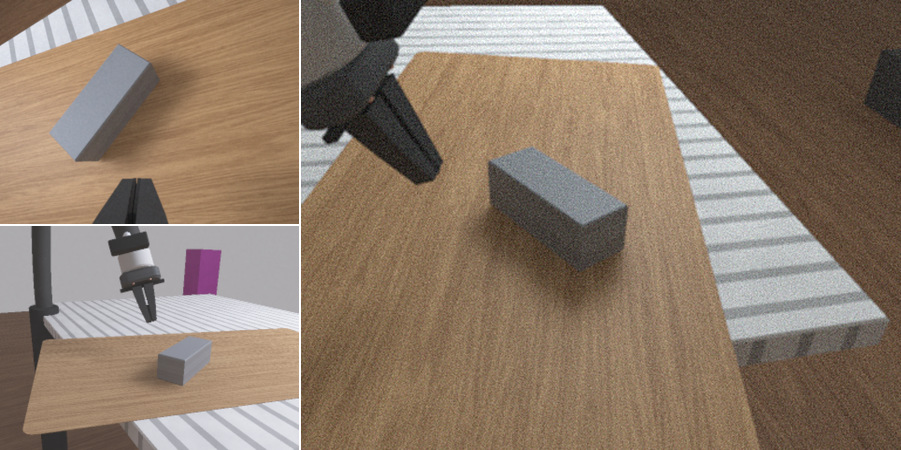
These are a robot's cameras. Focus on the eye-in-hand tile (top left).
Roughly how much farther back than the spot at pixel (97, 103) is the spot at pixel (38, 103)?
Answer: about 3.2 inches
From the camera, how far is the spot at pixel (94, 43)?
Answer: about 10.3 inches
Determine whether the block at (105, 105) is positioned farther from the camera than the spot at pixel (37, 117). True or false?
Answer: false
